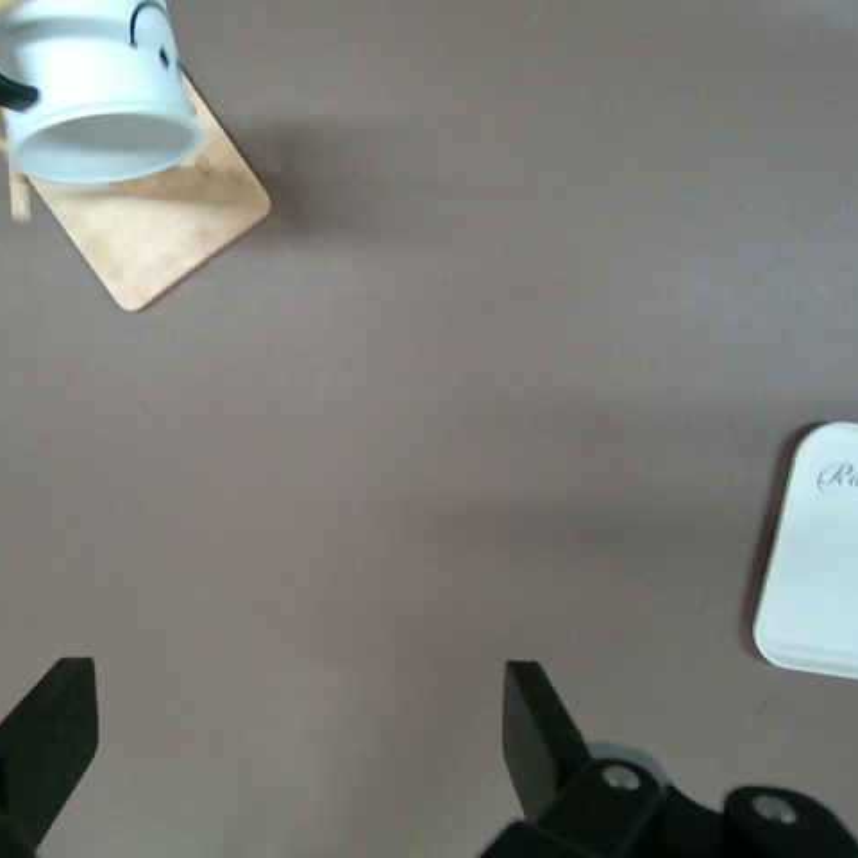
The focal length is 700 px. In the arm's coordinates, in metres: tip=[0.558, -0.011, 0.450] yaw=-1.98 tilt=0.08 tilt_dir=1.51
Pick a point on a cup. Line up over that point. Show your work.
Cup: at (84, 79)
Spot straight below the gripper: (369, 447)
Gap right in the picture ≈ -0.112 m
Gap up in the picture ≈ 0.206 m
Picture right, in the arm's axes = (cos(yaw), sin(yaw)) = (cos(-1.98), sin(-1.98)) = (-0.398, -0.917)
Picture up, in the arm's axes = (-sin(yaw), cos(yaw)) = (0.917, -0.398)
Move = gap right × picture right + gap up × picture up = -0.112 × (-0.398, -0.917) + 0.206 × (0.917, -0.398) = (0.233, 0.021) m
Target = tip + move = (0.558, -0.011) + (0.233, 0.021) = (0.791, 0.010) m
Distance to move = √(0.233² + 0.021²) = 0.234 m
Lined up already (within 0.02 m)? 0.234 ≥ 0.02, so no
